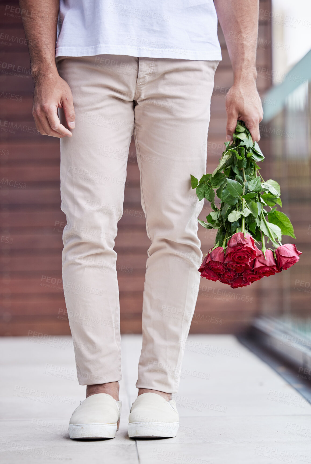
(1) Estimate the beige chino pants at (163,203)'s real width, not how big it looks in the image. [cm] Format: JSON
Solution: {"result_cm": 34}
(2) Measured side to side, is the white slip-on sneaker at (96,417) larger than 4.4 cm? Format: JSON
Solution: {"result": true}
(3) The beige chino pants at (163,203) — depth (cm)? Format: JSON
Solution: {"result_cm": 168}
